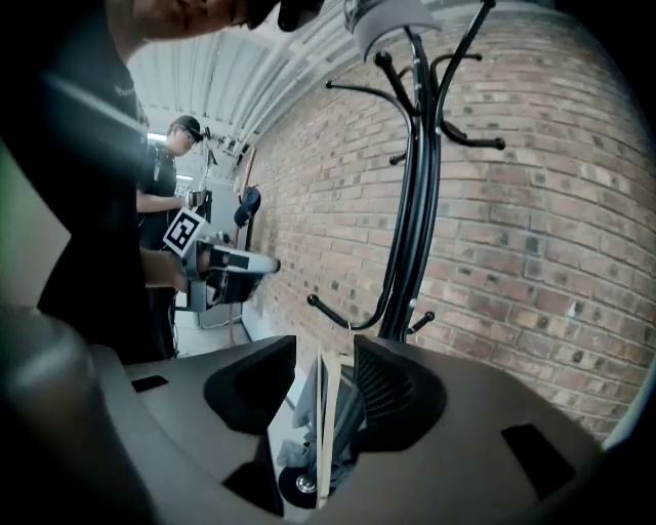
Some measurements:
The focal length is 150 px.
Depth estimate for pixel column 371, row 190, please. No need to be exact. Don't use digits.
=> five hundred seventy-two millimetres
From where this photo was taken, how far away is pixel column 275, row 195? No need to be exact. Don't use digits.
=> one thousand two hundred thirty-nine millimetres
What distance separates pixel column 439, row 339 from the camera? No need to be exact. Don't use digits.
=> three hundred seventy-five millimetres
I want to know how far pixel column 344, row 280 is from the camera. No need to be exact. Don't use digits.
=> six hundred fifty-eight millimetres
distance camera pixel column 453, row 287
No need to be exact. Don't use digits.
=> three hundred sixty-three millimetres
